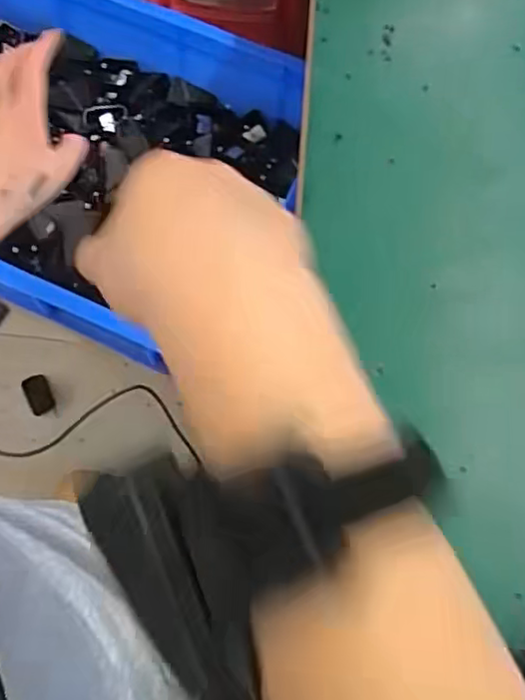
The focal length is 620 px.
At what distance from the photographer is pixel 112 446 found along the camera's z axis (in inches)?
43.62

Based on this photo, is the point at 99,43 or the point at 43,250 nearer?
the point at 43,250

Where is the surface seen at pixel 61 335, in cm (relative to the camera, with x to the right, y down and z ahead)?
(-37.0, -3.2, 112.7)

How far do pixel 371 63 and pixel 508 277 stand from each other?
21.0 cm

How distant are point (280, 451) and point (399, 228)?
329mm

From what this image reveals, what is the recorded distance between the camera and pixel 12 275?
59.6 cm

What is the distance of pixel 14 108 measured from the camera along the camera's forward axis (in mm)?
474

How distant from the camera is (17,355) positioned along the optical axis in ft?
3.671

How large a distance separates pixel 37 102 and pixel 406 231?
1.029ft

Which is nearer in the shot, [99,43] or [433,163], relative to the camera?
[433,163]

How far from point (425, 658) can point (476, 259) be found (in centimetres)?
34.8

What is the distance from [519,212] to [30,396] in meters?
0.911

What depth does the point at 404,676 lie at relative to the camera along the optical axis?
144 millimetres

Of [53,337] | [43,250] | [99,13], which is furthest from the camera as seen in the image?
[53,337]

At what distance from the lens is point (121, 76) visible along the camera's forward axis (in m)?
0.818

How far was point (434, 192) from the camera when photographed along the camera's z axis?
1.503 ft

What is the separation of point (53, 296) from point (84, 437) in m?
0.559

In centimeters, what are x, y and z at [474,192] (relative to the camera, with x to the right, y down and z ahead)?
(16.1, -12.1, 45.9)

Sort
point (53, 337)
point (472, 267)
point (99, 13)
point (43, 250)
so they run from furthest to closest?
point (53, 337) > point (99, 13) > point (43, 250) > point (472, 267)

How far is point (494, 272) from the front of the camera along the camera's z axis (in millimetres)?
442

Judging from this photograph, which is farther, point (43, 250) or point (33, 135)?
point (43, 250)

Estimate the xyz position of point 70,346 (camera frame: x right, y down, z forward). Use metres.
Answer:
(-0.353, -0.012, 1.129)

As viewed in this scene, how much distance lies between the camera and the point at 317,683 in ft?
0.484
